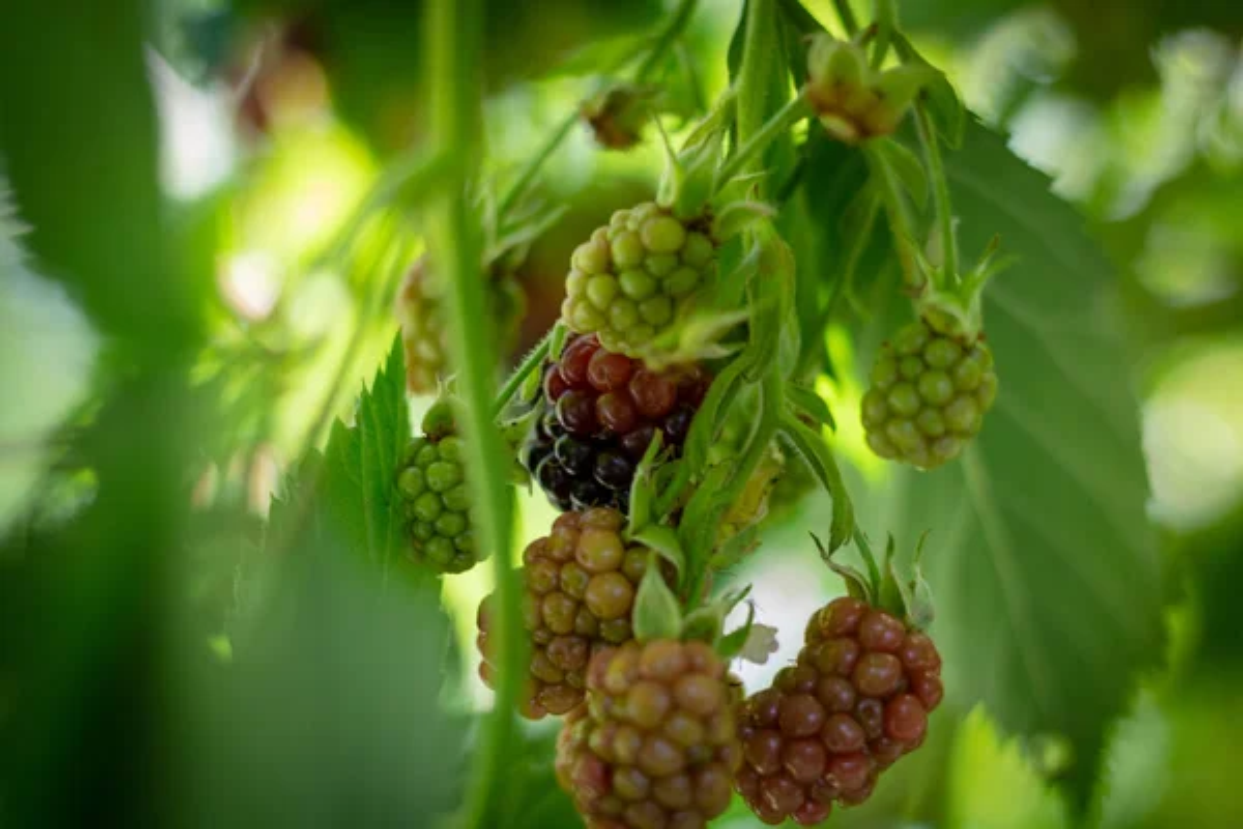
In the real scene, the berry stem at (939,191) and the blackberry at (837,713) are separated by 6.0 centimetres, point to point.
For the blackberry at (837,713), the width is 1.6 centimetres.
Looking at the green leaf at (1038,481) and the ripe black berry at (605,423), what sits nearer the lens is the ripe black berry.
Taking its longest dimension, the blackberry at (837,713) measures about 2.6 centimetres.
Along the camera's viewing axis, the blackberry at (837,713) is 21.5 centimetres out.
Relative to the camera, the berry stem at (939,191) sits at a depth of 22.5 centimetres.
